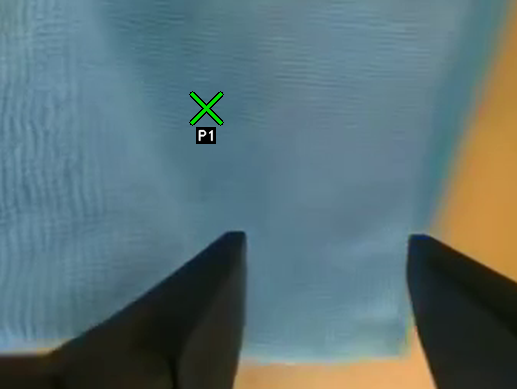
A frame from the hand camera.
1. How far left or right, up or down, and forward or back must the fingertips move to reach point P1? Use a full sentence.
To land the fingertips on point P1, translate the gripper 33mm to the left, 26mm up and 45mm forward.
